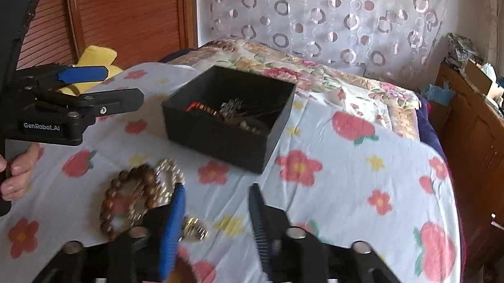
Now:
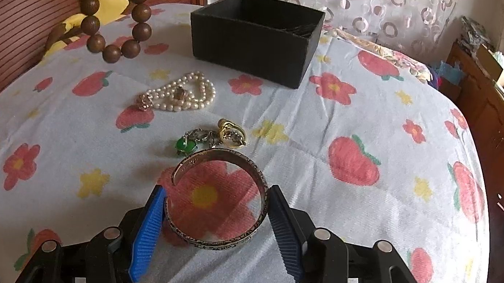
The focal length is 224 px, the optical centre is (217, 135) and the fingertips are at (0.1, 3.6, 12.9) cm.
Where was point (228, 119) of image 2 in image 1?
[192, 215]
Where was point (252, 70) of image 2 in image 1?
[220, 157]
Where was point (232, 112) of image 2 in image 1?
[197, 205]
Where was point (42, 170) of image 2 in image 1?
[43, 246]
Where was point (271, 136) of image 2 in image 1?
[229, 229]
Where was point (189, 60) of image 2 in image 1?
[164, 143]
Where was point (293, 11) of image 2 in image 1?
[265, 81]
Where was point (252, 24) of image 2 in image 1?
[216, 122]
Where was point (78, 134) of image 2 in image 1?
[70, 216]
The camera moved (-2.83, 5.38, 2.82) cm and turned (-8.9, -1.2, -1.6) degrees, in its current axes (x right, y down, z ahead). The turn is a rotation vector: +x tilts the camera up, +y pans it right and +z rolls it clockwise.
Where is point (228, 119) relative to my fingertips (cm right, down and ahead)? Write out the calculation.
Match in image 1: (192, 215)
Lens distortion: small
With the camera's turn undone = (192, 215) rotated by (8.9, 1.2, 1.6) degrees = (196, 177)
Parallax in y = 177 - 119 = 58 px
Pixels from centre = 177 - 135 = 42 px
Depth = (focal length * move down - pixels from centre * move ahead) / parallax = (224 * 5.38 - 42 * 2.82) / 58 = (1205.12 - 118.44) / 58 = 1086.68 / 58 = 18.7 cm
Right of the camera = (x - centre x) * depth / focal length = (228 - 217) * 18.7 / 224 = 0.9 cm
Down from the camera = (y - centre y) * depth / focal length = (119 - 135) * 18.7 / 224 = -1.3 cm
From the fingertips = (right, down, depth) - fingertips = (0.9, -1.3, 18.7) - (0.1, 3.6, 12.9) = (0.8, -4.9, 5.8) cm
Between the fingers? no
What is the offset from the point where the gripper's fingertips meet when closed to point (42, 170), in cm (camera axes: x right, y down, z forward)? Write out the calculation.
Match in image 1: (43, 246)
Lens distortion: too large to triangulate
Depth ≈ 14.5 cm
Right of the camera ≈ -14.8 cm
Down from the camera ≈ 3.0 cm
From the fingertips = (right, down, depth) - fingertips = (-14.8, 3.0, 14.5) - (0.1, 3.6, 12.9) = (-14.9, -0.6, 1.6) cm
Between the fingers? no
